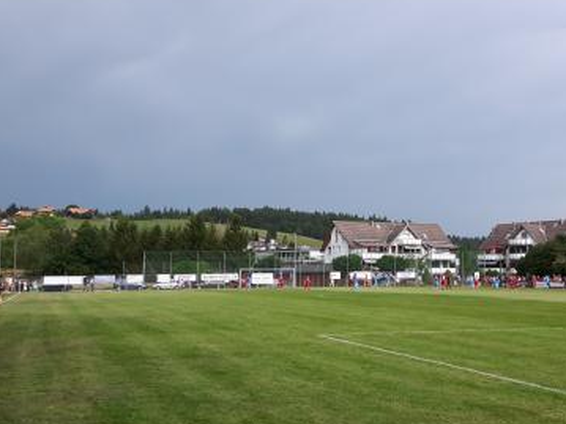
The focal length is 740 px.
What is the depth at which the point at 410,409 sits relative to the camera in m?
9.96

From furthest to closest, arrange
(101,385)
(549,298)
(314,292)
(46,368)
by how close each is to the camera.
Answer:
(314,292)
(549,298)
(46,368)
(101,385)

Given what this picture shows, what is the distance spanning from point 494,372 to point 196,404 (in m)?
5.80

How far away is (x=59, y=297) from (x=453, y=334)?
146ft

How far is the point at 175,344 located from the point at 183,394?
7682 millimetres

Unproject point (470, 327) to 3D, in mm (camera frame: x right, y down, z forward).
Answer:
(6070, 3723, 23763)

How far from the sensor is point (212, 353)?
54.5ft

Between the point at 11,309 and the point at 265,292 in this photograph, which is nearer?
the point at 11,309

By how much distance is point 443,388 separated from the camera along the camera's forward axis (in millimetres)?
11599

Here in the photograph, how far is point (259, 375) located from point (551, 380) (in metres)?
4.99

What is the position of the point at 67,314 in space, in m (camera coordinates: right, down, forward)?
(-9.34, 4.44, 32.65)

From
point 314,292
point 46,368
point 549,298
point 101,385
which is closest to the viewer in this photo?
point 101,385

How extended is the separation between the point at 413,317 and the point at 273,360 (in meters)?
14.3

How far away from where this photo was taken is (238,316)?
2984 centimetres

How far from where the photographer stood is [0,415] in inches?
393

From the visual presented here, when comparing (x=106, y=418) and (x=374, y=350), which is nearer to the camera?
(x=106, y=418)

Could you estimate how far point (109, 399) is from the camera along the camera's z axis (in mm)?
11011

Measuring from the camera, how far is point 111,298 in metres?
52.1

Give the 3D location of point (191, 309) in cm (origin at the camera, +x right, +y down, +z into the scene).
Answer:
(-425, 456, 3485)

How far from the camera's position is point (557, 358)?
15.3 m

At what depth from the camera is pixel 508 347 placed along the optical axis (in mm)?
17510

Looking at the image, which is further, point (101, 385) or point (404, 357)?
point (404, 357)

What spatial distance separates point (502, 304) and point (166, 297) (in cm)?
2486
